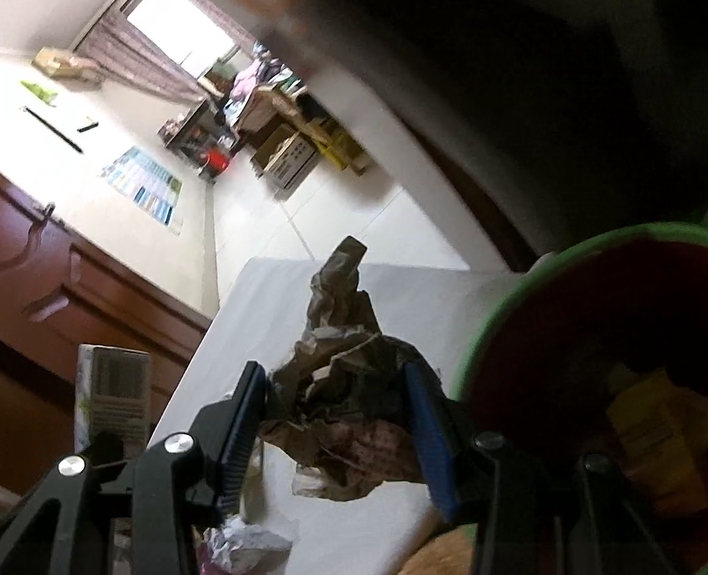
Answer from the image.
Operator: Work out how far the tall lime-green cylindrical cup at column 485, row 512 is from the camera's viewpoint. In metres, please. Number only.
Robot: Tall lime-green cylindrical cup not found.
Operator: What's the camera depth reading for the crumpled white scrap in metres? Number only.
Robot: 0.263
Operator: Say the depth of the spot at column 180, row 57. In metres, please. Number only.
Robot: 3.374
